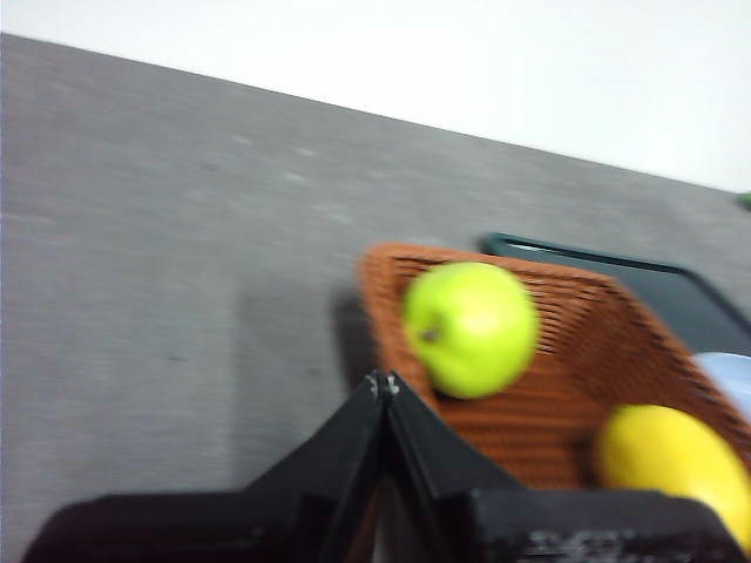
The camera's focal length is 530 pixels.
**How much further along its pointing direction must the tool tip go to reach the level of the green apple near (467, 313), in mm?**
About 122mm.

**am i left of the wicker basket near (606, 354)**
Yes.

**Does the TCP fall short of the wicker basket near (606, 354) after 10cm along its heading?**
Yes.

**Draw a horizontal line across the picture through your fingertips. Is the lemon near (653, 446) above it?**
No.

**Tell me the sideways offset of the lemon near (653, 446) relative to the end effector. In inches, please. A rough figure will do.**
5in right.

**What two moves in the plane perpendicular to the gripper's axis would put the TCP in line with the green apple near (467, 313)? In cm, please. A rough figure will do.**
4cm right / 3cm down.

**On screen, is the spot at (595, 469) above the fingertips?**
No.

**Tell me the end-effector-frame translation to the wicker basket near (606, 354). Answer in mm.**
145mm right / 95mm down / 197mm forward.

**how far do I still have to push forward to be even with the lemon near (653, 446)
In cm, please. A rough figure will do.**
About 9cm.

